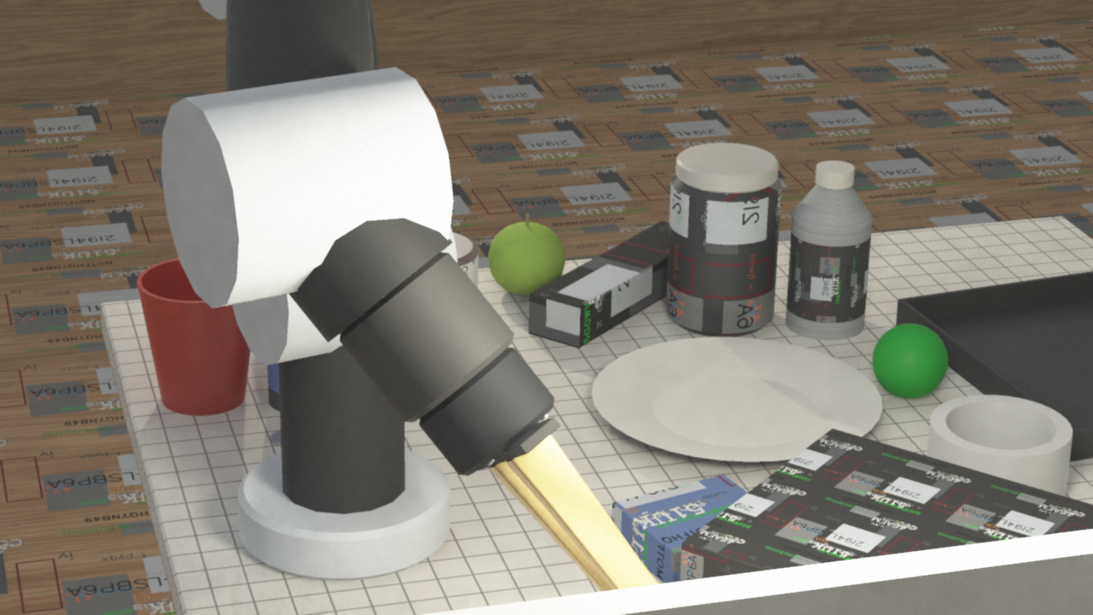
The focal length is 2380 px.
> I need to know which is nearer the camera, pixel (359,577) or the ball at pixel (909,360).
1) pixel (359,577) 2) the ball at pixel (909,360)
1) pixel (359,577)
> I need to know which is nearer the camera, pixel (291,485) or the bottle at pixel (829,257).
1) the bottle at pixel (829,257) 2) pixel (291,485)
2) pixel (291,485)
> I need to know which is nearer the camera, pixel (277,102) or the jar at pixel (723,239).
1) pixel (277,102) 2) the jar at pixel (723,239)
1) pixel (277,102)
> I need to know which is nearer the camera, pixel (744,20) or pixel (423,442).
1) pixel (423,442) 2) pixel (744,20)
1) pixel (423,442)
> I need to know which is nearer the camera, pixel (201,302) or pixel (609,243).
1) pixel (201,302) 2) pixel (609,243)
1) pixel (201,302)
